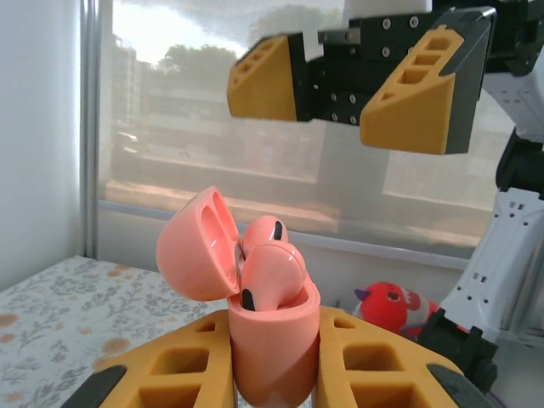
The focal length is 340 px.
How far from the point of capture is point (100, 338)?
1.763 feet

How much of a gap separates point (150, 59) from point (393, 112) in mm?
769

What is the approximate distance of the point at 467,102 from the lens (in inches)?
5.74

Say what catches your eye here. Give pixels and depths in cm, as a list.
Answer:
- open salmon-pink charging case (274, 348): 6.7 cm

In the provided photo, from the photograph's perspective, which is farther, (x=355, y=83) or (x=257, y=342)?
(x=355, y=83)

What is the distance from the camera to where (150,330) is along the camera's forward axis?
0.575 m

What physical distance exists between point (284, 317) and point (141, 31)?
854 mm

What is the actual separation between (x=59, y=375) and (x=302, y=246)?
1.780 feet

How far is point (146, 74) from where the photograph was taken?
77.5cm

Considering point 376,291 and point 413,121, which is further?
point 376,291

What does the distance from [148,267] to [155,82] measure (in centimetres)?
46.6

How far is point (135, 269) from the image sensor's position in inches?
30.74

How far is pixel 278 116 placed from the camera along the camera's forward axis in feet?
0.768

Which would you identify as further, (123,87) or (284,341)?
(123,87)

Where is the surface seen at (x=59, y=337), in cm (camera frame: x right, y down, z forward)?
(-33.2, 21.3, 52.8)

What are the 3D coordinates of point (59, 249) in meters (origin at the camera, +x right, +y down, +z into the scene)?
(-0.504, 0.109, 0.799)

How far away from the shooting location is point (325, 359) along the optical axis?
67mm

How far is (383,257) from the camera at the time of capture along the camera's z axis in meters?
0.802
